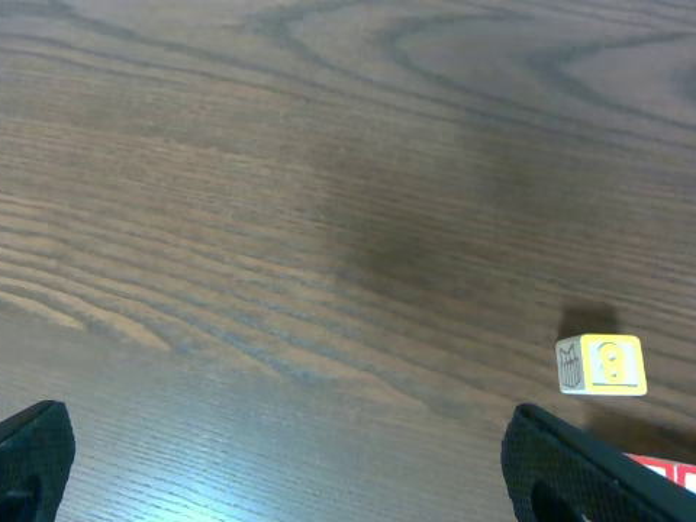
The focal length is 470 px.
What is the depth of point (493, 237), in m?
0.296
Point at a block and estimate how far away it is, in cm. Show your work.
Location: (601, 360)
Opposite edges: (601, 335), (601, 393)
Span in pixels = 393 − 335 = 58 px
Actual span ≈ 2.9 cm
Distance from the camera = focal length × actual span ÷ span in pixels = 470 × 2.9 ÷ 58 = 23.5 cm
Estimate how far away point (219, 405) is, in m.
0.285
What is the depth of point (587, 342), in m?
0.244
